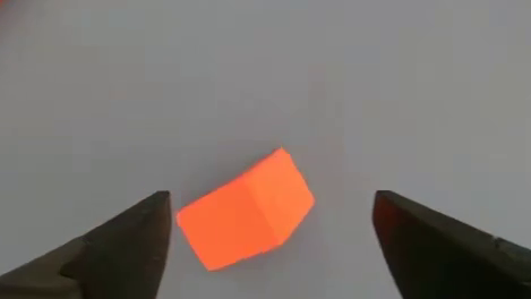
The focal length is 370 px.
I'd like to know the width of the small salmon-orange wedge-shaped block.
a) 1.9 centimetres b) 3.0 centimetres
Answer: b)
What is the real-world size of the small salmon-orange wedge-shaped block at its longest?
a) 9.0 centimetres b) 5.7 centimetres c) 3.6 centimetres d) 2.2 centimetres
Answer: b)
